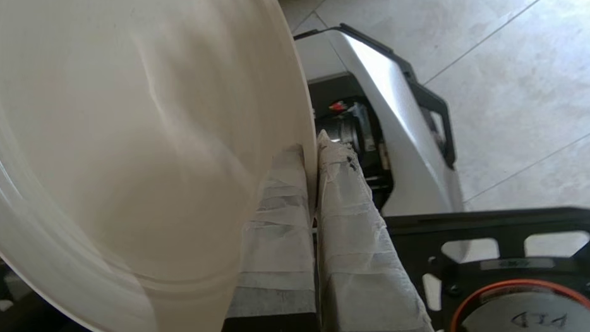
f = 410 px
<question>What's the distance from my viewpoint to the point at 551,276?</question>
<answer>271 mm</answer>
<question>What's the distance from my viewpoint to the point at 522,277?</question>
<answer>276 mm</answer>
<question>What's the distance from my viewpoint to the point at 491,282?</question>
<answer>283 mm</answer>
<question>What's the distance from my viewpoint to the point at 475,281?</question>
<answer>289 mm</answer>
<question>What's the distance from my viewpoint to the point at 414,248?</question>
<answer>310 mm</answer>
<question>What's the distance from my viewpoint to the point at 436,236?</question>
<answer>303 mm</answer>
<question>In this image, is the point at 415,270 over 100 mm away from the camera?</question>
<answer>yep</answer>
